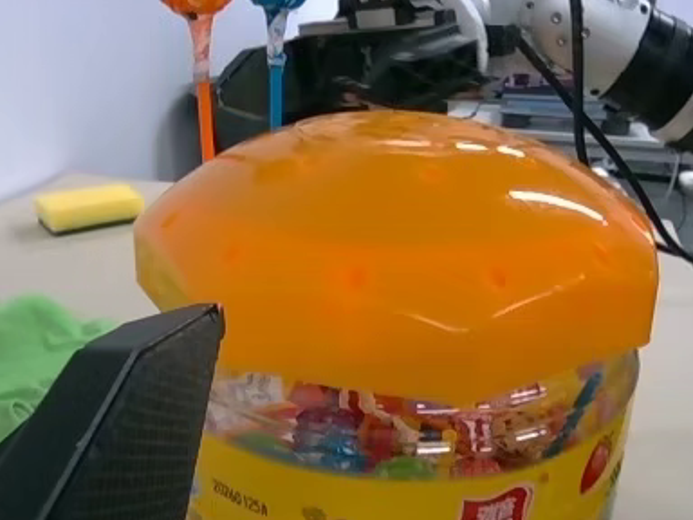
Q: From where this photo was taken, how far away is the point at column 96, row 367? I need it in cm. Return JSON.
A: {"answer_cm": 7.5}
Q: In three-dimensional space, how far apart are the point at column 408, row 170 and the point at column 271, row 389? I need it in cm. Return JSON.
A: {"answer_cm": 5.6}
Q: Compare the depth of the point at column 466, row 8 and the point at column 307, row 304. Which is farther? Return JSON.
A: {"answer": "point at column 466, row 8"}
Q: How long would a straight line from the point at column 307, row 304 to the point at column 331, row 425 be? I need it in cm. Return JSON.
A: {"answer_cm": 2.6}
Q: depth of the point at column 271, row 389
I need it in cm. Return JSON.
A: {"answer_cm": 15.1}
Q: Please determine how far apart the point at column 533, row 329 and the point at column 96, row 367 are. I need it in cm. Return JSON.
A: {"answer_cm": 8.9}
Q: camera to the point at column 533, row 329 distance pls
I need it in cm. Return JSON.
A: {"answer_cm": 13.9}
